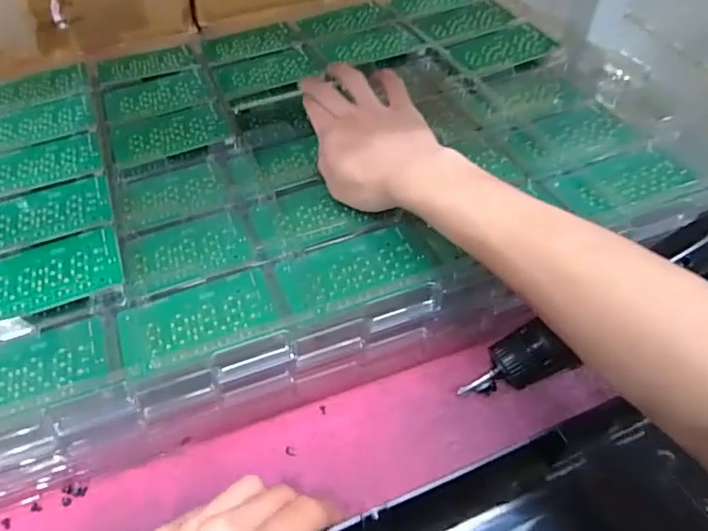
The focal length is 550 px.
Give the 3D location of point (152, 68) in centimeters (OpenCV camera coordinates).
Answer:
(-21.8, -21.2, 56.2)

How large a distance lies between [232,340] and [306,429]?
0.080 metres

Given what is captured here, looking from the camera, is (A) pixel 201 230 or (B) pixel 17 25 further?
(B) pixel 17 25

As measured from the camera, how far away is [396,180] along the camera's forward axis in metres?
0.383

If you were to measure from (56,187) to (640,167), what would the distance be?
484mm

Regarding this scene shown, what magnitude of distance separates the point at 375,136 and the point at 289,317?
0.151m

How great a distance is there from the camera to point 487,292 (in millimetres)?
408

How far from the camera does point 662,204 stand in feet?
1.440

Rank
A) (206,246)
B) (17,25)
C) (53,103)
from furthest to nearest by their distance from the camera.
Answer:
1. (17,25)
2. (53,103)
3. (206,246)

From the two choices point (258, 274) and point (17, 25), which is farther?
point (17, 25)

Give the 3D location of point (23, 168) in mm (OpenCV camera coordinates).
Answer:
(-293, -85, 453)

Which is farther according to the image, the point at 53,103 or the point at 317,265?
the point at 53,103

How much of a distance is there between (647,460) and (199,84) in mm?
489

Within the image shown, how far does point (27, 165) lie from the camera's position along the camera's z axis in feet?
1.498

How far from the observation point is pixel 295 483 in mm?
357

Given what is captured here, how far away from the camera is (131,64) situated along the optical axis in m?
0.566

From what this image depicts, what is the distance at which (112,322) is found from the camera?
0.367m

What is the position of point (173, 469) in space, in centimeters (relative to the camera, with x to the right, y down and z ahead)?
(-12.0, 13.4, 35.9)

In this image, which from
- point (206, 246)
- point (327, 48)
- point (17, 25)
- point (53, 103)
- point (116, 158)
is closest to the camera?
point (206, 246)

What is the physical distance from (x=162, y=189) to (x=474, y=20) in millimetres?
402

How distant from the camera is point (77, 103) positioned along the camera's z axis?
52.1 cm

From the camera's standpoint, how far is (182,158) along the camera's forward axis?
1.568 feet

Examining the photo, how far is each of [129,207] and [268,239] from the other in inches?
4.88
